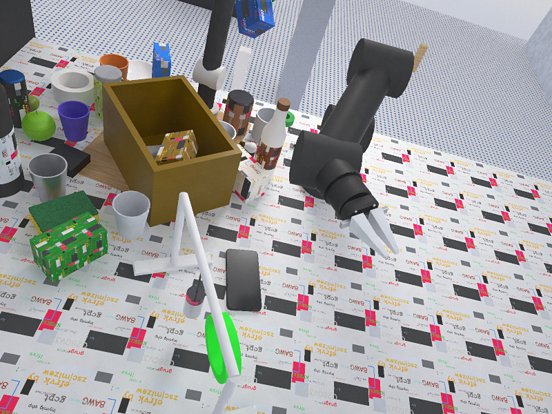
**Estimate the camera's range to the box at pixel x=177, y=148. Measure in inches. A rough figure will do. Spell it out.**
thirty-eight inches

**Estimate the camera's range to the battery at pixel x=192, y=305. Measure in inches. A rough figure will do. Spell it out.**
thirty inches

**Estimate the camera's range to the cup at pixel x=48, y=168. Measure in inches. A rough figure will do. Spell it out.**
thirty-seven inches

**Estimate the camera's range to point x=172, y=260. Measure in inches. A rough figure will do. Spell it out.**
thirty-six inches

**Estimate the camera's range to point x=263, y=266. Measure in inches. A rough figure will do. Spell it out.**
thirty-nine inches

